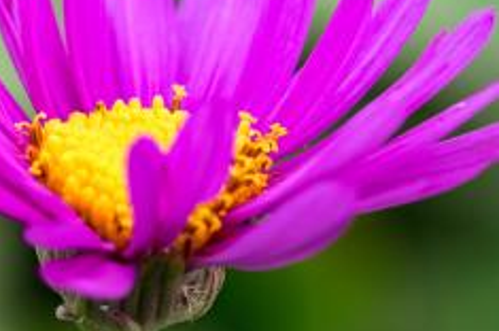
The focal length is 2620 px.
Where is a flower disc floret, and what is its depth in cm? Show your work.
Pixel: (105, 166)
Opposite edges: (26, 153), (268, 177)
Span in the image = √((268 − 26)² + (177 − 153)²) = 243 px
True span ≈ 1.3 cm
Distance = focal length × true span ÷ span in the image = 2620 × 1.3 ÷ 243 = 14.0 cm
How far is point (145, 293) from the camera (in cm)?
13.6
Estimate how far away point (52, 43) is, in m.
0.149
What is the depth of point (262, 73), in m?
0.151
